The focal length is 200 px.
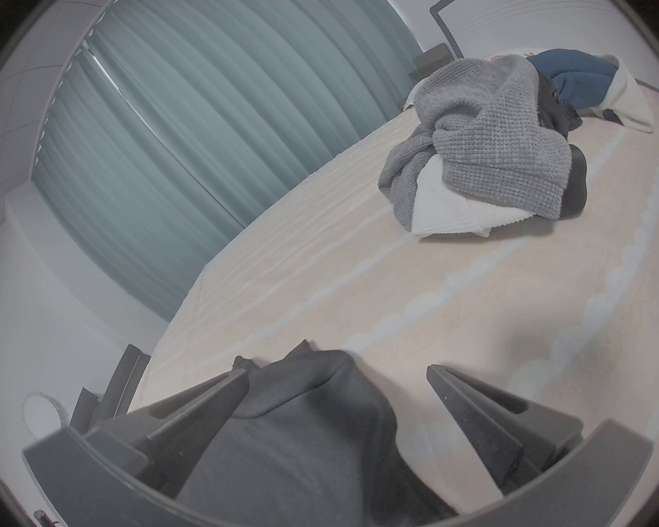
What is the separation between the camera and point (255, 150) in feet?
3.56

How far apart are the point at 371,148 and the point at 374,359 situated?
25.39 inches

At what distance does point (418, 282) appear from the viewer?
14.2 centimetres

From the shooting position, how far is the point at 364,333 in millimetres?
141

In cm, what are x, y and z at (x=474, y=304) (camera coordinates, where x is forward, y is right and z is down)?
(10.4, 9.1, 2.5)

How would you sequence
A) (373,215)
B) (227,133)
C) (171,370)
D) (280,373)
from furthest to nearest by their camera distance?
(227,133) → (171,370) → (373,215) → (280,373)

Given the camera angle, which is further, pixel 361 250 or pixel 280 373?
pixel 361 250

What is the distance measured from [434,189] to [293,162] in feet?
3.95

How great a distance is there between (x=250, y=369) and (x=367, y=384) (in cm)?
10.7

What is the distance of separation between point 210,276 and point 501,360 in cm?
93.9

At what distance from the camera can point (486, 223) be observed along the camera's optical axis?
0.11 meters

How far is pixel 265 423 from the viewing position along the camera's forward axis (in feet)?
0.37

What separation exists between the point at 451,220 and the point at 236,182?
4.465 ft

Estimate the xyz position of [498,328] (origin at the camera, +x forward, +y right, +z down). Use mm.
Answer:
(85, 96, 36)

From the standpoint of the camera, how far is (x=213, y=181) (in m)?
1.15

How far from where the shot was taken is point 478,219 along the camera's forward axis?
0.11 m

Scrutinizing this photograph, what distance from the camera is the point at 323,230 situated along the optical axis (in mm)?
326

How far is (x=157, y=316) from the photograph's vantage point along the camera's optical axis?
1.81 metres

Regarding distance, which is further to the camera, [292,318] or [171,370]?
[171,370]

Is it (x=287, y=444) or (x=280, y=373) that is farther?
(x=280, y=373)

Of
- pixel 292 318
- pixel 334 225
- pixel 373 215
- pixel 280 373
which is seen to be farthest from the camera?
pixel 334 225

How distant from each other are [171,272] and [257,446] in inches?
78.70

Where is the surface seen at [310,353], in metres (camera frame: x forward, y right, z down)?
(0.134, -0.014, 0.066)
